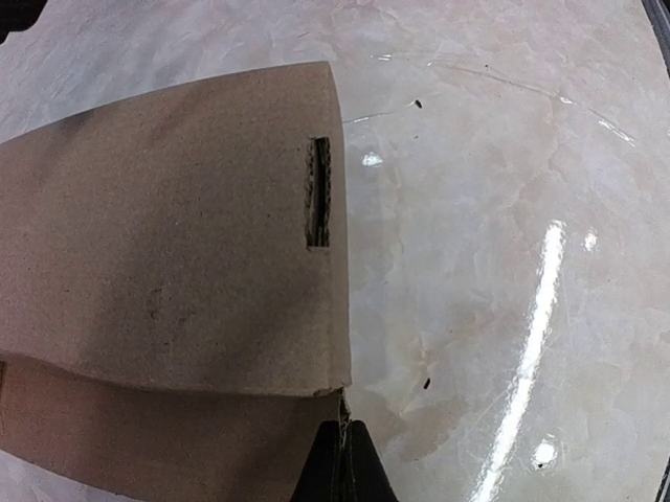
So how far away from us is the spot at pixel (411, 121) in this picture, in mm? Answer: 154 mm
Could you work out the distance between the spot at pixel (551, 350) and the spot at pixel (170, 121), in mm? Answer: 148 mm
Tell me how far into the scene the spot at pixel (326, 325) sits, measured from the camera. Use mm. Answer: 76 mm
